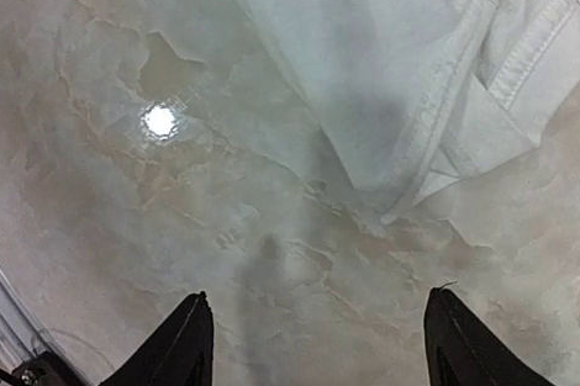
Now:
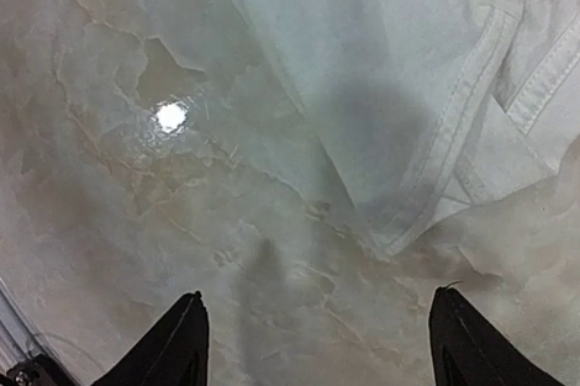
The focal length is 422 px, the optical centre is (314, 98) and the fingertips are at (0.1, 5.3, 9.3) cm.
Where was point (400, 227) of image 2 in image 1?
[393, 202]
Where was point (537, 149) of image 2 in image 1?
[518, 124]
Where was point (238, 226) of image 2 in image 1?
[239, 208]
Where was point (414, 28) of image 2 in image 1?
[398, 14]
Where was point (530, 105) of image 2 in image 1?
[509, 82]
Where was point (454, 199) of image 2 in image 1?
[443, 173]
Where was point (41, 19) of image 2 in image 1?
[43, 18]
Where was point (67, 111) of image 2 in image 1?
[70, 106]
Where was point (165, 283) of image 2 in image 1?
[169, 269]
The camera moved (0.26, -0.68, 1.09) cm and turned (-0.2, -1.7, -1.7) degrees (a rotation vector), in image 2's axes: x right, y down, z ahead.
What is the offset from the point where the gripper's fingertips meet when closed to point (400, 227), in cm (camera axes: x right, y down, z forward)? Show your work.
Same point in image 1: (393, 202)
Lens distortion: too large to triangulate
Estimated depth ≈ 14.6 cm
Right of the camera ≈ 3.1 cm
Down from the camera ≈ 4.7 cm
From the fingertips = (right, down, depth) - fingertips = (3.1, 4.7, 14.6) - (0.1, 5.3, 9.3) = (3.0, -0.6, 5.3) cm
Would the fingertips close on that exact spot? no
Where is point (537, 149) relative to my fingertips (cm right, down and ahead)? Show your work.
Same point in image 1: (518, 124)
Lens distortion: too large to triangulate
Estimated depth ≈ 13.5 cm
Right of the camera ≈ 7.9 cm
Down from the camera ≈ 1.8 cm
From the fingertips = (right, down, depth) - fingertips = (7.9, 1.8, 13.5) - (0.1, 5.3, 9.3) = (7.8, -3.5, 4.2) cm
Would the fingertips close on that exact spot? no
